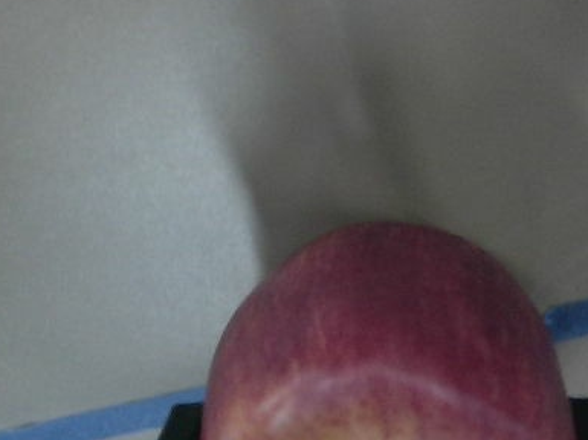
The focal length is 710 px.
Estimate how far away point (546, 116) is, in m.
0.151
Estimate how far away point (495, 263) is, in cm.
15.7
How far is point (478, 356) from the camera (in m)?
0.121
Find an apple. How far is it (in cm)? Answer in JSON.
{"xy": [388, 401], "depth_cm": 11.7}
